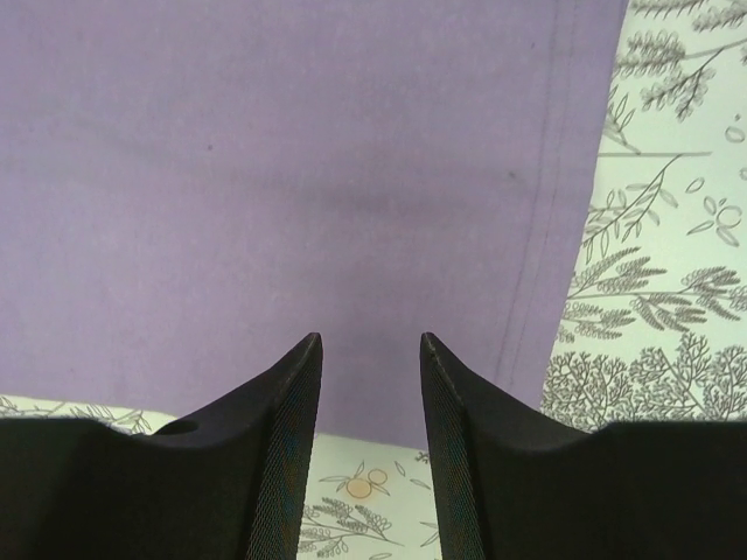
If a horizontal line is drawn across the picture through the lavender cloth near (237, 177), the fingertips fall below it.
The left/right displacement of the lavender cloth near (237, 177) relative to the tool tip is 5 centimetres left.
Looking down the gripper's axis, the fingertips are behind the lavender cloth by 7 centimetres.
